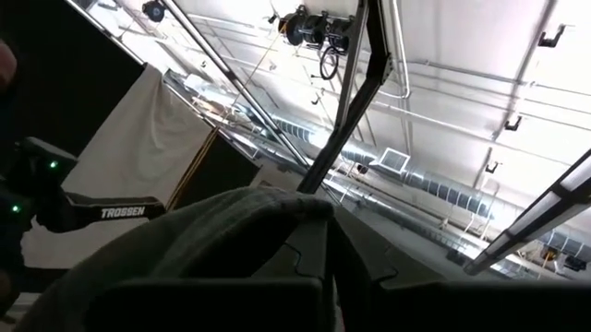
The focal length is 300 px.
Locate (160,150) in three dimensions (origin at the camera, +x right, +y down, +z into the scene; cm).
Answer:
(-109.0, -13.6, 236.6)

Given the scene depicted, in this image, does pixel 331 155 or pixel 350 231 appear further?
pixel 331 155

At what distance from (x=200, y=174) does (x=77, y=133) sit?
1.139 m

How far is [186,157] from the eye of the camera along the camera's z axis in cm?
262.7

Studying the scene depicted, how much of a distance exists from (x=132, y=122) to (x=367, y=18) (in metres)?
1.954

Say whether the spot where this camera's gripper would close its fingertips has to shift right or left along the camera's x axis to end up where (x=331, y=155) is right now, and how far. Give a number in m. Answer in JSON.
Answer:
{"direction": "right", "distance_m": 0.085}

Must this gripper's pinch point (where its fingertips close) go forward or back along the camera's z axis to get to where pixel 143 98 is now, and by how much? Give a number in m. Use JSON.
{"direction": "forward", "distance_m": 1.990}

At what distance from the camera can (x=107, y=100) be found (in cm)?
189.1

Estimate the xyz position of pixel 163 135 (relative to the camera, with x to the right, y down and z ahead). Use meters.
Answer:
(-1.050, -0.259, 2.341)

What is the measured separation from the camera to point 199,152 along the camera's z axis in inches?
106.92

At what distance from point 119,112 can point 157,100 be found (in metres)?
0.290

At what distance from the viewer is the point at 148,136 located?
223.0cm

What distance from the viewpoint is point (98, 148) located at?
77.14 inches

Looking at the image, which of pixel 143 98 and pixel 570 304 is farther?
pixel 143 98

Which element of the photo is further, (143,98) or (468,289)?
(143,98)

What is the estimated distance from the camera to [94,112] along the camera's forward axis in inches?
72.97

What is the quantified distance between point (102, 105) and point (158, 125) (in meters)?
0.444

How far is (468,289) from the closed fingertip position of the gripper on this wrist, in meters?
0.076

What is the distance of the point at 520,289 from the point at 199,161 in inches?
112.55

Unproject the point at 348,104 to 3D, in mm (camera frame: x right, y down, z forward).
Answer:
(141, -171, 802)

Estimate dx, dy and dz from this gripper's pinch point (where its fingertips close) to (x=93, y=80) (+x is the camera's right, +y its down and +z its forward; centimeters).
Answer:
(-124.8, -55.0, 168.3)

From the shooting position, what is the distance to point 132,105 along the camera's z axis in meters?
2.049

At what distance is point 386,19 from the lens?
2.143ft

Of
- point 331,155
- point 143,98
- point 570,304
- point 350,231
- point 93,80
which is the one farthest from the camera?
point 143,98

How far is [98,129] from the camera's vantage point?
1900mm

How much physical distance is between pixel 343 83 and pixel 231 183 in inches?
104.01

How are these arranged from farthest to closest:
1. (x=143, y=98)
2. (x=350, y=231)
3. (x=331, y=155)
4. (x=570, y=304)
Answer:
(x=143, y=98) → (x=331, y=155) → (x=350, y=231) → (x=570, y=304)
